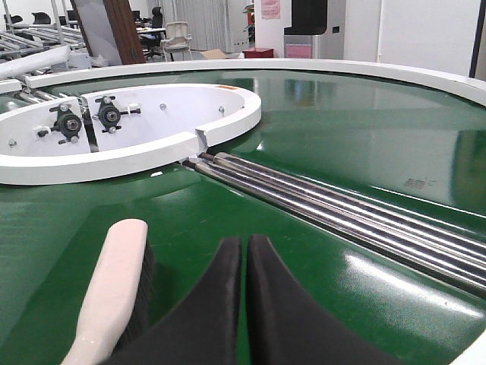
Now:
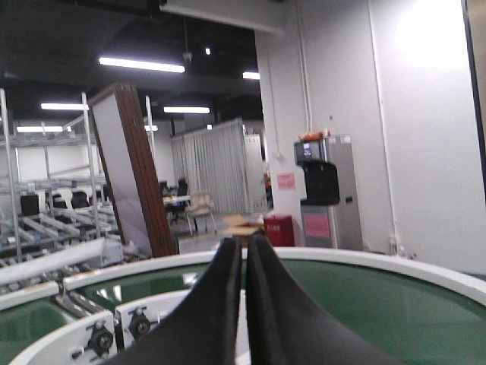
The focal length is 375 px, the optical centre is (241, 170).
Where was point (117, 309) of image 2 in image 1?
[83, 96]
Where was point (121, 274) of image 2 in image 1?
[89, 77]
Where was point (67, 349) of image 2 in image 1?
[32, 127]
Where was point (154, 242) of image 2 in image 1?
[124, 54]
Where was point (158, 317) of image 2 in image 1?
[128, 108]
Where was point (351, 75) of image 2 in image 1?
out of view
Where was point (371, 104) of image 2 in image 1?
out of view
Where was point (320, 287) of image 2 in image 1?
[296, 87]
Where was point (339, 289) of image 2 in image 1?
[316, 88]
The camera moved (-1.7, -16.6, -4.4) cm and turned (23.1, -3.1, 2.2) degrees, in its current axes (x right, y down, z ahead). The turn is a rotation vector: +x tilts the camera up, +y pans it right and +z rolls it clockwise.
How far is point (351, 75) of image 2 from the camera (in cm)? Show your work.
In image 1: out of view, so can't triangulate
Estimated depth ≈ 402.3 cm
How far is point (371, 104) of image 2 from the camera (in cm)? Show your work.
In image 1: out of view, so can't triangulate
Estimated depth ≈ 383.1 cm
